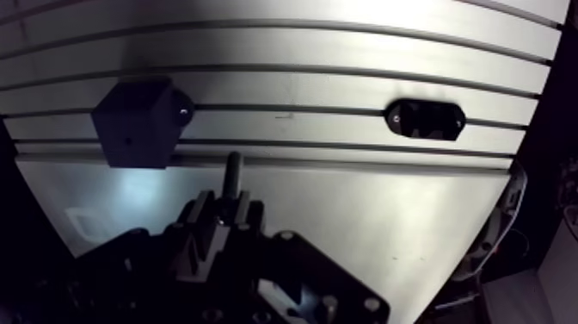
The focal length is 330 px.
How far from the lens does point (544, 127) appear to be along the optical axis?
139.5 centimetres

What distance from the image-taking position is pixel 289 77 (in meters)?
0.345

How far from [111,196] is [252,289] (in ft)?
1.472

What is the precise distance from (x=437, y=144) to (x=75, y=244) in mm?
677

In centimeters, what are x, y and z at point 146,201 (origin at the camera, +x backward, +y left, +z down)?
(-46.6, 21.0, 4.5)

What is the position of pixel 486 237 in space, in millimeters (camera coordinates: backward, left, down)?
(-484, -346, 114)

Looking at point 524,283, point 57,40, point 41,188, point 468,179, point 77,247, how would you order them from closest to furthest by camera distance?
point 57,40
point 468,179
point 41,188
point 77,247
point 524,283

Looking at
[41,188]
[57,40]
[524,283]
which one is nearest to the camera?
[57,40]

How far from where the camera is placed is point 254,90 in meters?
0.356

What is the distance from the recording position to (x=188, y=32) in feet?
1.024

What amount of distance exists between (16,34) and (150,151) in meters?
0.262

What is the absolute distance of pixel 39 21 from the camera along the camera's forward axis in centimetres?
28.9

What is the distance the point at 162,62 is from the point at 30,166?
0.324m

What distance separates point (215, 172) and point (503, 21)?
0.399 metres

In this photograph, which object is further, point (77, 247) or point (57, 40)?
point (77, 247)

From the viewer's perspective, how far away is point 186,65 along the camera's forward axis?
339 mm

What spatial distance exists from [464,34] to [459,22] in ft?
0.047

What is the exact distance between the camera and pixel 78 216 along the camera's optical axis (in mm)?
505

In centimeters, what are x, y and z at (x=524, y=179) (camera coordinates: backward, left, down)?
(-41.1, -36.7, 1.3)

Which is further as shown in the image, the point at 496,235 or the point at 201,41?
the point at 496,235

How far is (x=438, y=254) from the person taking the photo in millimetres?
525

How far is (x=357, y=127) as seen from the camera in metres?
0.383

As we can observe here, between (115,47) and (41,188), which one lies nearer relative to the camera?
(115,47)
